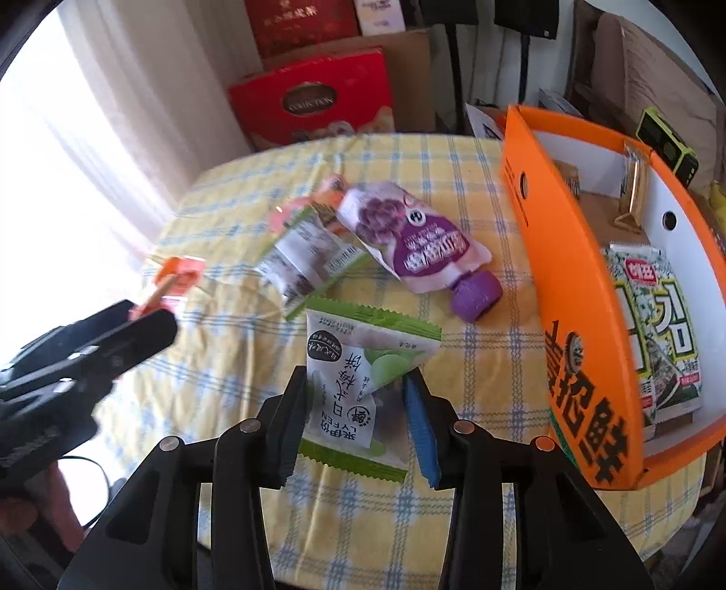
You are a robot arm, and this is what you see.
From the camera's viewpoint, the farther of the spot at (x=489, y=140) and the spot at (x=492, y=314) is the spot at (x=489, y=140).
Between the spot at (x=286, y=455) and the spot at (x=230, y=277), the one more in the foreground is the spot at (x=286, y=455).
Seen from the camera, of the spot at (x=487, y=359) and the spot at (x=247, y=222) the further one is the spot at (x=247, y=222).
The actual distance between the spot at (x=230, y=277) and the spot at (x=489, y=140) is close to 11.6in.
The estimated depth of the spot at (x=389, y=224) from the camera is 6.9in.
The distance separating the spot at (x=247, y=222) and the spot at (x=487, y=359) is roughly 9.0in.
